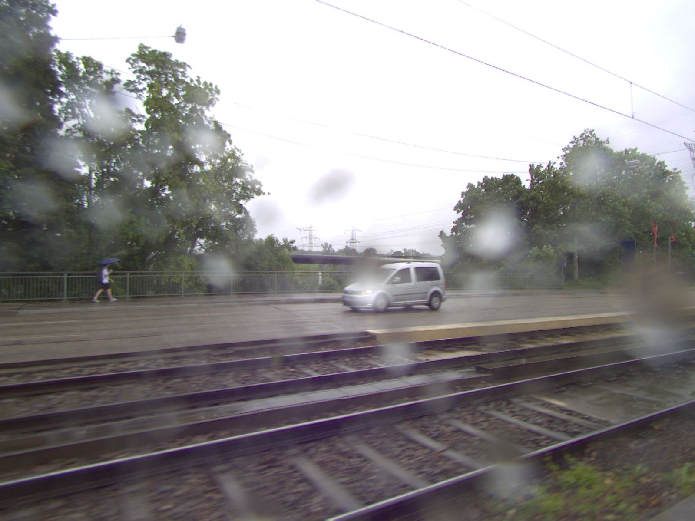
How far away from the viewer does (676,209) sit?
41.2 m

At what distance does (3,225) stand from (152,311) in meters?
8.94

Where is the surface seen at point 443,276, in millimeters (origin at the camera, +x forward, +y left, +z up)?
(17219, -3768, -628)

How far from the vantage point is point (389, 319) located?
39.6ft

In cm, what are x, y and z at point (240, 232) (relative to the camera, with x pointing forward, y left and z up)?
(2699, 683, 172)

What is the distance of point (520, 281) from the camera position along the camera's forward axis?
125 feet

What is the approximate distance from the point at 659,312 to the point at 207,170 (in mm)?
22245

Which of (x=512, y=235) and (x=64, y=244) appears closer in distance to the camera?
(x=64, y=244)

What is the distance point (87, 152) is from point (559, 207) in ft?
127

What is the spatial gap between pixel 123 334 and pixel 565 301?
19014mm

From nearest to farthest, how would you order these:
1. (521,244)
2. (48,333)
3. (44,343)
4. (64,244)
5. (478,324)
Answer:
1. (44,343)
2. (48,333)
3. (478,324)
4. (64,244)
5. (521,244)

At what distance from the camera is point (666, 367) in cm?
785

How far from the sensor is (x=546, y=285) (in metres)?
37.4

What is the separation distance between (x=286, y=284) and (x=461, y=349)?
19.2 m

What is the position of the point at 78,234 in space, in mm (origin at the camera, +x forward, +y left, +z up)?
(17557, 11432, 1069)

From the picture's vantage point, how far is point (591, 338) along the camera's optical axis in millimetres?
9865

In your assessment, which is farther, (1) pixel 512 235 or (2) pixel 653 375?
(1) pixel 512 235

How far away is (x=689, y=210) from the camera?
4092 centimetres

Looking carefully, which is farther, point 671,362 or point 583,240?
point 583,240

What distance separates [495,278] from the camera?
38.8 meters

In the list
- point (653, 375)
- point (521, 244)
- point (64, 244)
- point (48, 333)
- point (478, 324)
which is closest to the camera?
point (653, 375)

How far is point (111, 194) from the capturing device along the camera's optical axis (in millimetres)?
22543

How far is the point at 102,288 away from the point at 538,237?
3549 cm
